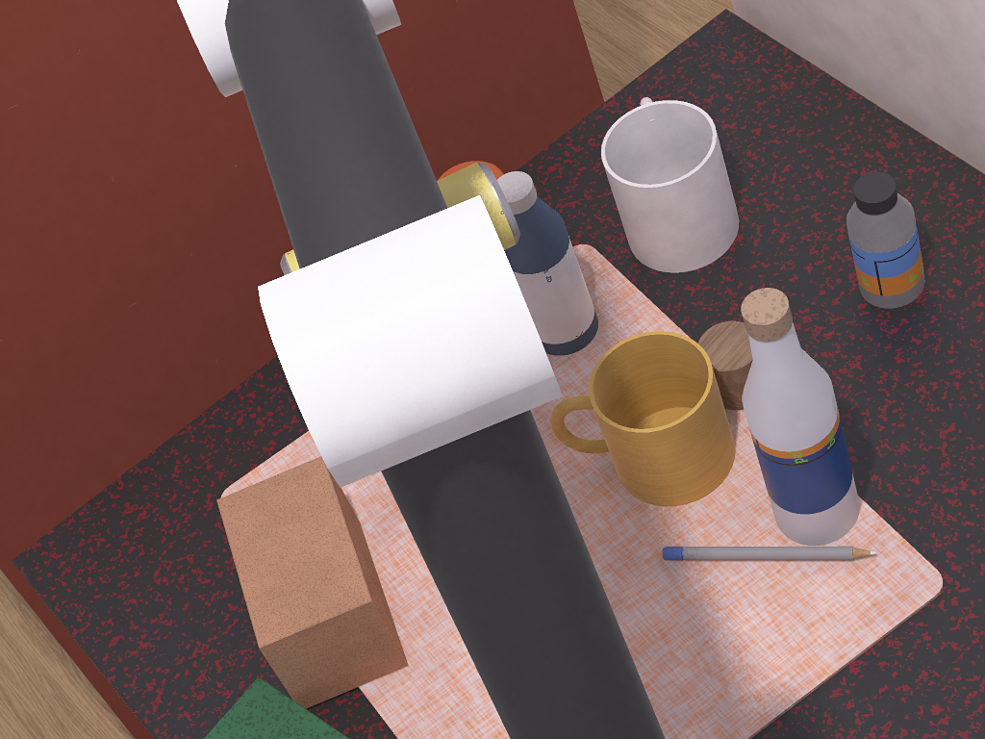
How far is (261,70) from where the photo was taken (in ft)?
3.310

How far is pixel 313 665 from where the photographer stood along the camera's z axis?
1537mm

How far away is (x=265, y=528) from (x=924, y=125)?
63.0 centimetres

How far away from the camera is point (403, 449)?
0.876 m

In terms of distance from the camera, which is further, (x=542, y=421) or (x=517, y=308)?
(x=542, y=421)

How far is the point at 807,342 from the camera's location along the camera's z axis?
166.0 cm

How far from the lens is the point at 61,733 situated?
2613 mm

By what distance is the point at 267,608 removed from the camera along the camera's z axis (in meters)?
1.522

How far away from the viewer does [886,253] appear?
161.0cm

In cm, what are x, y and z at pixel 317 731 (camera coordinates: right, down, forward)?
(-12.0, 24.9, 152.5)

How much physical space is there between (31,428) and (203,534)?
0.430 metres

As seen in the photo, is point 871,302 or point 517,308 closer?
point 517,308

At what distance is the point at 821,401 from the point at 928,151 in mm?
382

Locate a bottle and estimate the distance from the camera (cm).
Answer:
[885,242], 160.1 cm

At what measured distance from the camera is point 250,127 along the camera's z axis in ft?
6.667

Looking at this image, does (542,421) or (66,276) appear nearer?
(542,421)

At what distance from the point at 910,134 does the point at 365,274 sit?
3.228 feet

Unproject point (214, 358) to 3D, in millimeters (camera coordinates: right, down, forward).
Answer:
(-272, -11, 2164)
